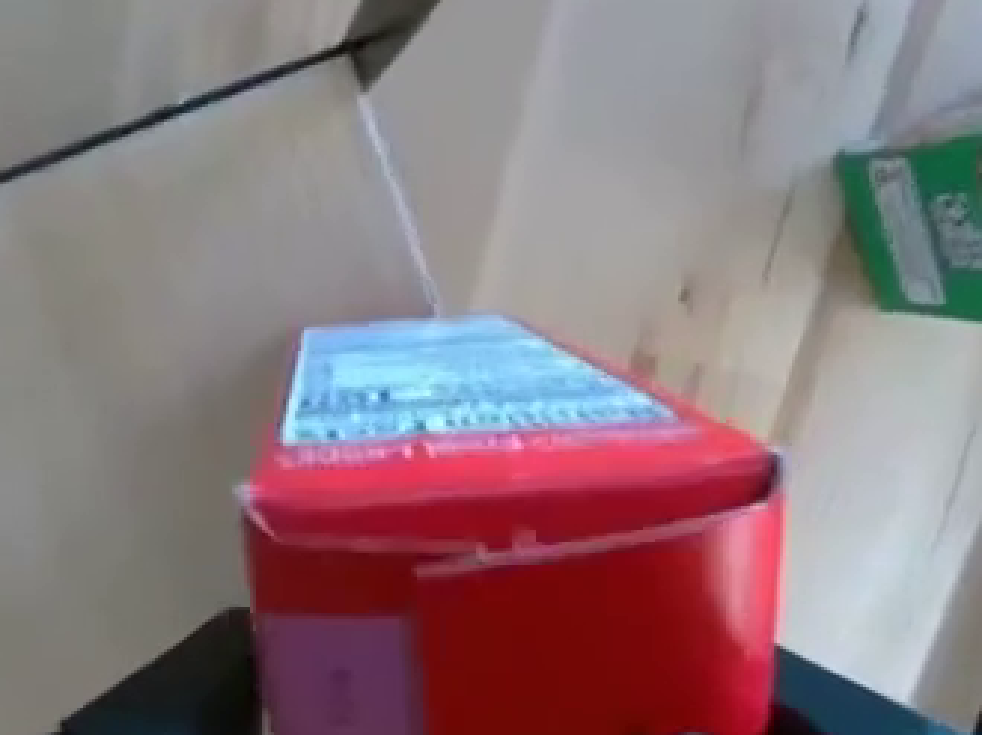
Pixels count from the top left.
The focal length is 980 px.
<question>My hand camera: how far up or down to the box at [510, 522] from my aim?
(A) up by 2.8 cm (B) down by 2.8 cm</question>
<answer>A</answer>
